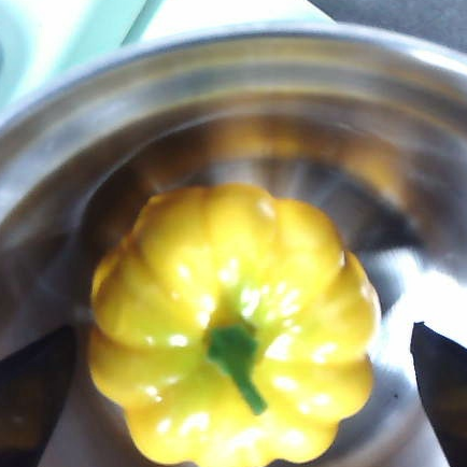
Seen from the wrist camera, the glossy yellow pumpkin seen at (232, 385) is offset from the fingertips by 0.003 metres to the left.
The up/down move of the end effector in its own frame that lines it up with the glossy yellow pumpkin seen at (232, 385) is 0.005 metres down.
